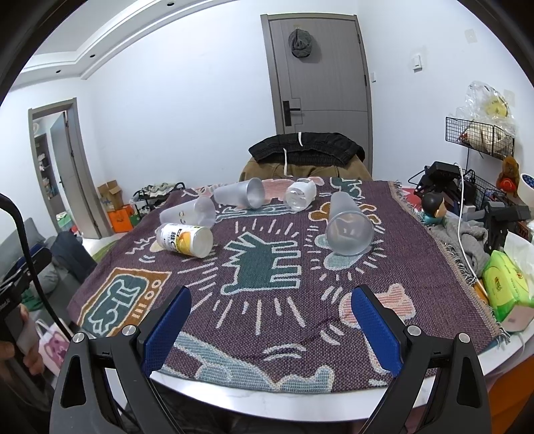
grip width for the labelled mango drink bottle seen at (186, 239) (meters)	0.06
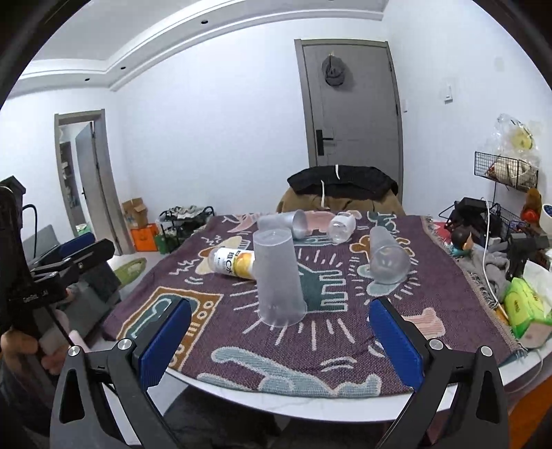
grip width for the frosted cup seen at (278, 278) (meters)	0.07
